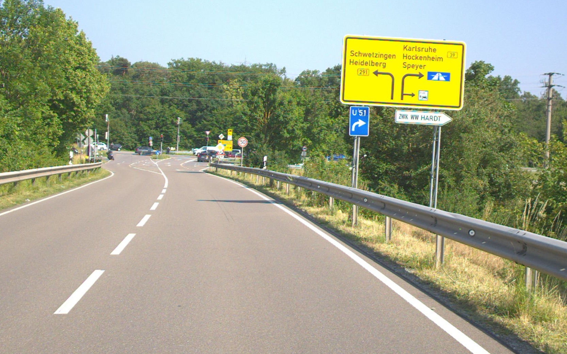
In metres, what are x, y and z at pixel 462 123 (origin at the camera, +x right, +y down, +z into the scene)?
(5.39, -1.62, 35.30)

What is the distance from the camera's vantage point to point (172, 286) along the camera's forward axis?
12673 mm

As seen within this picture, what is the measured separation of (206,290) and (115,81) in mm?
61750

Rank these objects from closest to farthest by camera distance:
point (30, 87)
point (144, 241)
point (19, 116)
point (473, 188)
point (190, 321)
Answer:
point (190, 321) < point (144, 241) < point (473, 188) < point (19, 116) < point (30, 87)

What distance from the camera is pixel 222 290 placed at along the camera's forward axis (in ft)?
40.8

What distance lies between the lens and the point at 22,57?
2181 inches

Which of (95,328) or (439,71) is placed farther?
(439,71)

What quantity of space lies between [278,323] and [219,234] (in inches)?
407

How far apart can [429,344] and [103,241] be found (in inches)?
409

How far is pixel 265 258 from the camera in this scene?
1596cm

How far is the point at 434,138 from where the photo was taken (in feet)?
119

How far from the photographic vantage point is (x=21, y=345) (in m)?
8.91

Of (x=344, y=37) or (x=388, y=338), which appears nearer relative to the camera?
(x=388, y=338)

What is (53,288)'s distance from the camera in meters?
12.4

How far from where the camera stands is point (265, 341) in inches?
357

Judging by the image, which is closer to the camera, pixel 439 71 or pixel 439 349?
pixel 439 349

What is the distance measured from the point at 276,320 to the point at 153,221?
1339 cm

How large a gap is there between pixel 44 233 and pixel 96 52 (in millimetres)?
52835

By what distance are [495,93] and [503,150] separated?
2649 mm

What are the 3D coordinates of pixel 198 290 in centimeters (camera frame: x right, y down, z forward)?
(-90, 119, 1234)

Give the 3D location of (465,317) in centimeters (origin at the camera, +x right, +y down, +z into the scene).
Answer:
(161, 124, 1040)

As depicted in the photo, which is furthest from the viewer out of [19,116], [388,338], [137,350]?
[19,116]

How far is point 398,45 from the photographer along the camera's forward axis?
30059 millimetres
